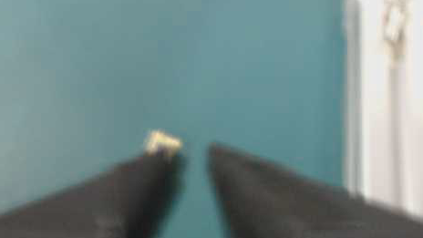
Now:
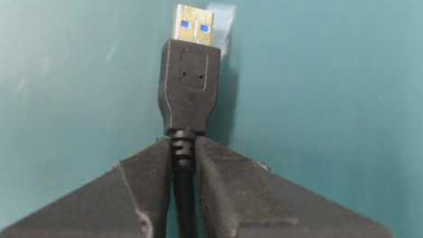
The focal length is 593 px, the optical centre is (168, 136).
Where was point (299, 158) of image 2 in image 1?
out of view
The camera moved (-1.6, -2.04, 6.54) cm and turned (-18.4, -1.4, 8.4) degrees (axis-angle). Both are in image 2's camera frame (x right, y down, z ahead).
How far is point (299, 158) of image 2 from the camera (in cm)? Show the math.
In image 1: out of view, so can't triangulate
Depth ≈ 17.2 cm
